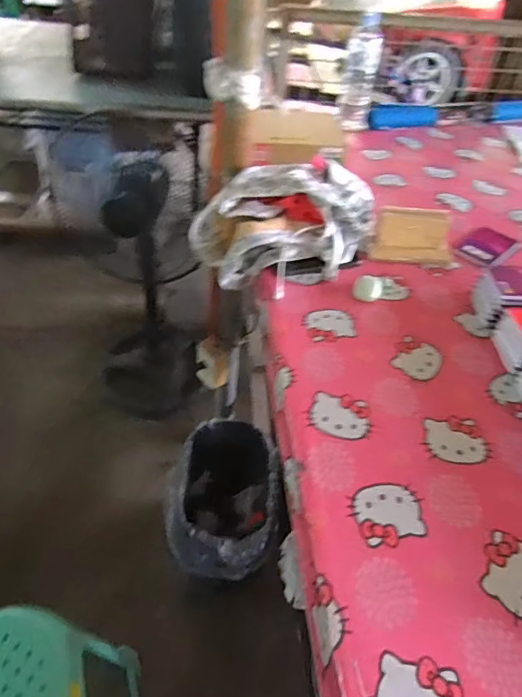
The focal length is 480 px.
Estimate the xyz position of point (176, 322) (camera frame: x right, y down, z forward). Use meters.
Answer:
(-0.316, -0.096, 1.802)

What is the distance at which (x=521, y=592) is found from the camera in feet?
1.663

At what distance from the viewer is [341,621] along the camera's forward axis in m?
0.480

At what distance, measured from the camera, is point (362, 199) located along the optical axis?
917 mm

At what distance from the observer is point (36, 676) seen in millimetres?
636

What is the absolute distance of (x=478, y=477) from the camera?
23.62 inches

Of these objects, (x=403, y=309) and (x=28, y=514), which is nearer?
(x=403, y=309)

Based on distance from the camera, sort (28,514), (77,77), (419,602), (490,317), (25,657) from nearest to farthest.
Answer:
(419,602) → (25,657) → (490,317) → (28,514) → (77,77)

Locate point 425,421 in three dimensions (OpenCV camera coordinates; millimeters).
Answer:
(223, 99, 654)

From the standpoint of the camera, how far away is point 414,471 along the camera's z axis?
0.605 meters

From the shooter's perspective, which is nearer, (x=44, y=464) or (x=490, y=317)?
(x=490, y=317)

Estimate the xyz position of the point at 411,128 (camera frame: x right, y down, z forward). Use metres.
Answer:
(0.428, -0.626, 1.371)

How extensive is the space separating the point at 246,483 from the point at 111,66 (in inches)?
65.42

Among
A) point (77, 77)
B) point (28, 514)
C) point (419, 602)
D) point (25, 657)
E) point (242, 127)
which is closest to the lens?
point (419, 602)

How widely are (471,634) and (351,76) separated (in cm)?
125.7

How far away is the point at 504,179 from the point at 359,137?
0.373 metres

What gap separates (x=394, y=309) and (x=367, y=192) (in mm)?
263

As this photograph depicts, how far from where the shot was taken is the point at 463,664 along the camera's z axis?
46.0 centimetres

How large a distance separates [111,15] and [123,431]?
58.98 inches

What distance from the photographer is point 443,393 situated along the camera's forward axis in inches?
27.22

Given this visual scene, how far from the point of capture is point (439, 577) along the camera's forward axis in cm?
51.4

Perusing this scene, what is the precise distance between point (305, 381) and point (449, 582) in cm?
30.1
